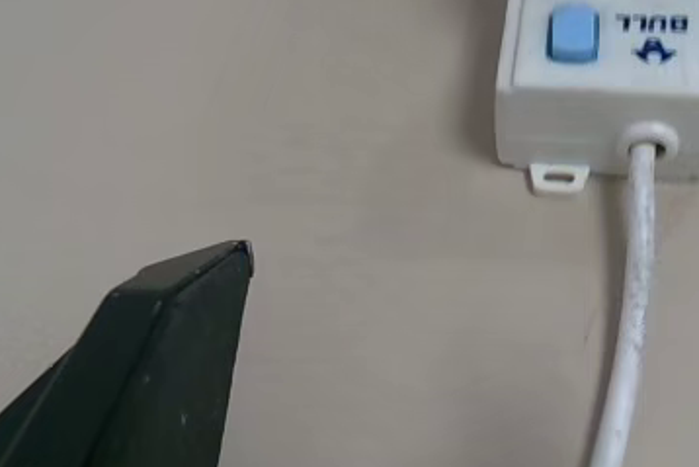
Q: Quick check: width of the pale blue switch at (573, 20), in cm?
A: 1.2
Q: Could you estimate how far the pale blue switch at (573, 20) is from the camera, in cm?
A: 19.6
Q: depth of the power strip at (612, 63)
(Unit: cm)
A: 19.1
